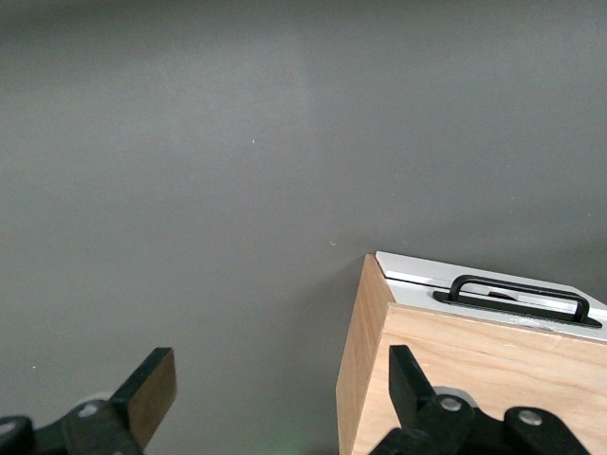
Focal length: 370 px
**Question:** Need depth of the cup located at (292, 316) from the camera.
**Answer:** I'd need a view that shows the cup, and this one doesn't.

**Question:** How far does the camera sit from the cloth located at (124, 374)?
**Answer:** No cloth in view, so I can't say.

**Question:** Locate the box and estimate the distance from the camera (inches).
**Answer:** (474, 379), 16.1 inches

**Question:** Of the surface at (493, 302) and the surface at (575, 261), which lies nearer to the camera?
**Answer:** the surface at (493, 302)

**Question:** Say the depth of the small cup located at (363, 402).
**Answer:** No small cup in view, so I can't say.

